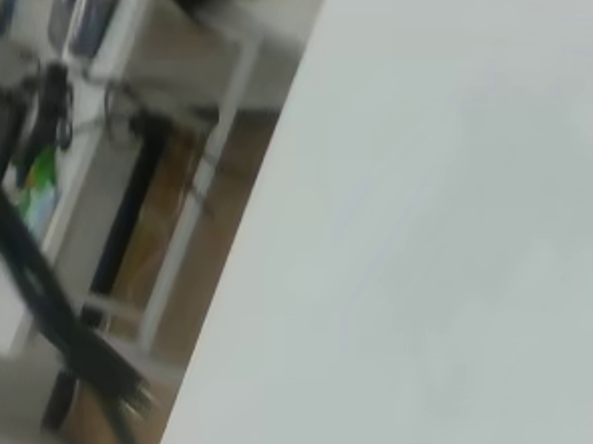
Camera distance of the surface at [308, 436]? approximately 0.67 m
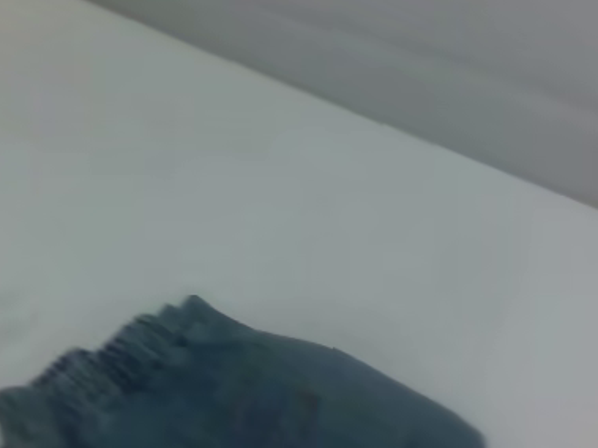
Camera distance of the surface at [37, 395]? approximately 0.61 m
